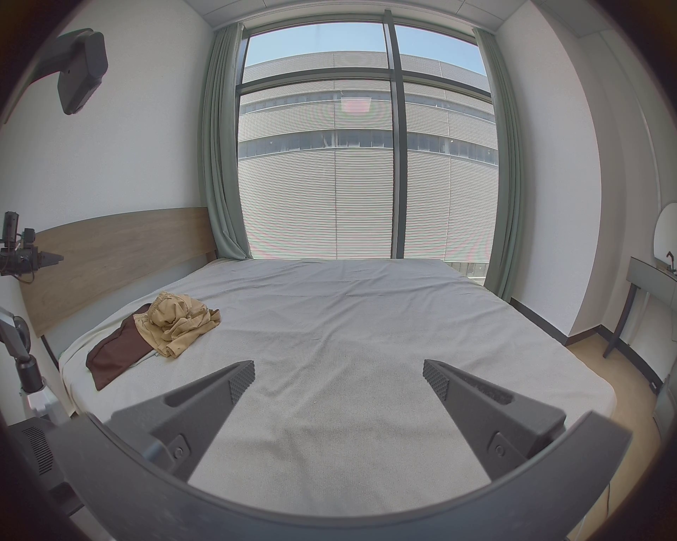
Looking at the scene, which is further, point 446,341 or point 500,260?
point 500,260

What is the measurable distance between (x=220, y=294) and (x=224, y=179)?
1019 millimetres

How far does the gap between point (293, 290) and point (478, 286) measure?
1.00 metres

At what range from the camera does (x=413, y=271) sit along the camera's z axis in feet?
3.72

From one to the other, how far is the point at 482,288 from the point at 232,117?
7.138ft

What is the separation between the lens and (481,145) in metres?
1.14

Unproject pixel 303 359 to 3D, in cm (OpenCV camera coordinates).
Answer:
(-9.0, 23.4, 44.5)

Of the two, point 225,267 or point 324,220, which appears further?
point 324,220

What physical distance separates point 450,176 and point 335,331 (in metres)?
1.51

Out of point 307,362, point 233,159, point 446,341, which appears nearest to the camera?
point 307,362

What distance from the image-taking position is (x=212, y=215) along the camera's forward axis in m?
1.28

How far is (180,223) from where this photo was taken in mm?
1055

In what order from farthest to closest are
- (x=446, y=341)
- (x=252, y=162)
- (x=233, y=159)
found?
(x=252, y=162) > (x=233, y=159) > (x=446, y=341)

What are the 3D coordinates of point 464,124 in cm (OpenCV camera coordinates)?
(110.3, -126.1, 111.0)

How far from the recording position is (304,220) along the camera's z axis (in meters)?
1.49

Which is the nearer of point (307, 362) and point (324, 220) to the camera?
point (307, 362)

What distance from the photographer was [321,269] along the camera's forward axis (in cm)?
119.5

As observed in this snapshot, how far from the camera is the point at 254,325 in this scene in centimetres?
58.7

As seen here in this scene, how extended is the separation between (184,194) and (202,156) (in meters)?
0.36

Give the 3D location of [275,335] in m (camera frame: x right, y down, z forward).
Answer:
(-0.195, 0.206, 0.538)

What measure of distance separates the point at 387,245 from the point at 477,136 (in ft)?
4.33

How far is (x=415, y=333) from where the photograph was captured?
0.53 meters

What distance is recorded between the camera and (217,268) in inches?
48.05
